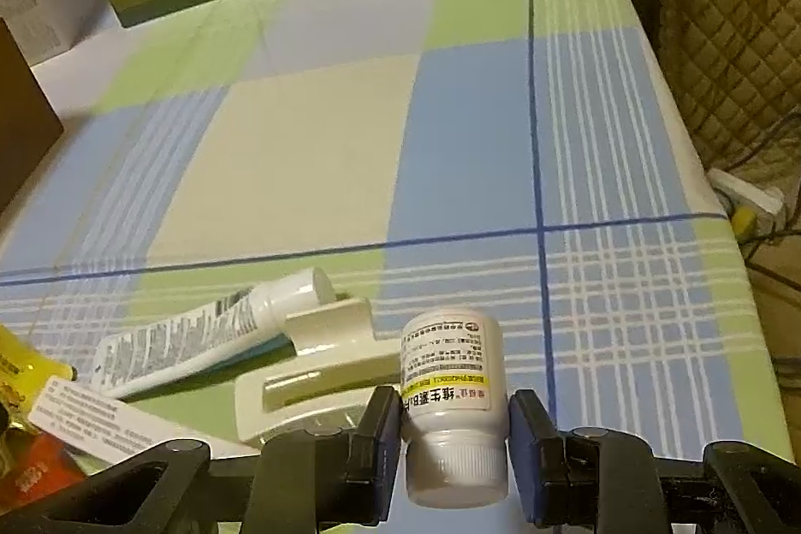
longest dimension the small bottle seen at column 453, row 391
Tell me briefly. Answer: My estimate is 4.2cm.
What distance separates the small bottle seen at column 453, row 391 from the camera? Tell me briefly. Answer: The depth is 12.3cm.
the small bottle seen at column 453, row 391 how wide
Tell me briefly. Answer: I'd estimate 2.0cm.
